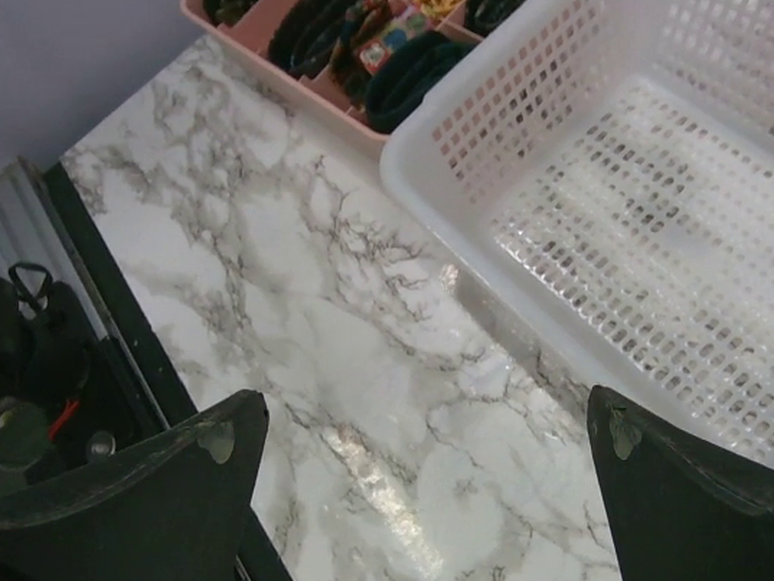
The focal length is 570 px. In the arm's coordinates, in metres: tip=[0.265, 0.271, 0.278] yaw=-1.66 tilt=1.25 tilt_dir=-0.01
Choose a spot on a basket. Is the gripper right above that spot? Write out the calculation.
Basket: at (662, 162)
Spot straight below the gripper: (529, 488)
Offset right in the image ~ 0.119 m
Offset up in the image ~ 0.237 m
Image right, in the arm's axes = (cos(yaw), sin(yaw)) = (cos(-1.66), sin(-1.66)) = (-0.089, -0.996)
Image up, in the arm's axes = (-sin(yaw), cos(yaw)) = (0.996, -0.089)
Move = offset right * image right + offset up * image up = 0.119 * (-0.089, -0.996) + 0.237 * (0.996, -0.089) = (0.225, -0.140) m
New position = tip + move = (0.265, 0.271) + (0.225, -0.140) = (0.490, 0.131) m
Length of the move = sqrt(0.225**2 + (-0.140)**2) = 0.265 m
Lined up (within 0.02 m)? 0.265 >= 0.02, so no
